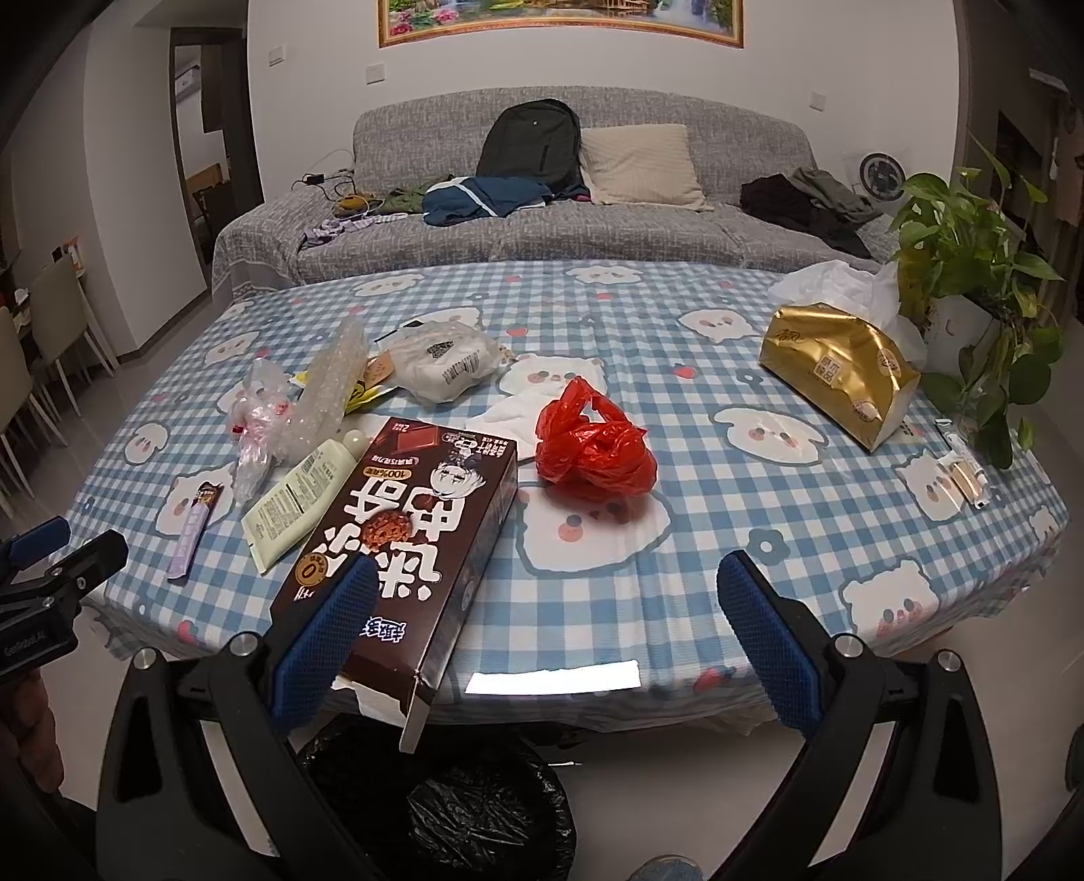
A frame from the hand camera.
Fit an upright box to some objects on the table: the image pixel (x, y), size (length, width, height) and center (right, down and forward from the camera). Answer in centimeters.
1. red plastic bag: [592, 461], [7.5, 4.2, 6.3], [3.3, 1.4, 25.8] cm

